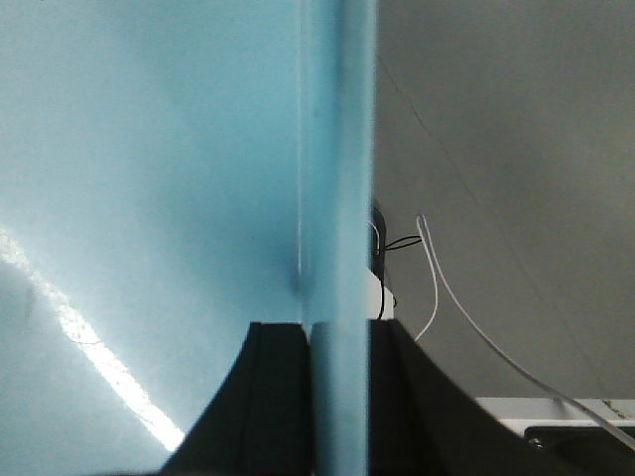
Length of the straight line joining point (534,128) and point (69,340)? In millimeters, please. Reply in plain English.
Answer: About 1131 mm apart.
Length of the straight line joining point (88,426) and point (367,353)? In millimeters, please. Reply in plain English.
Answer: About 123 mm apart.
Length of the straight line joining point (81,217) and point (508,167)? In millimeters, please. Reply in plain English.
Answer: About 1094 mm apart.
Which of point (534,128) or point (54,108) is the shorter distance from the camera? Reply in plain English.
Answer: Point (54,108), by the look of it.
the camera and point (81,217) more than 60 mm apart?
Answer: yes
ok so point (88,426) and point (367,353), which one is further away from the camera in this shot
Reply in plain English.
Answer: My answer is point (88,426).
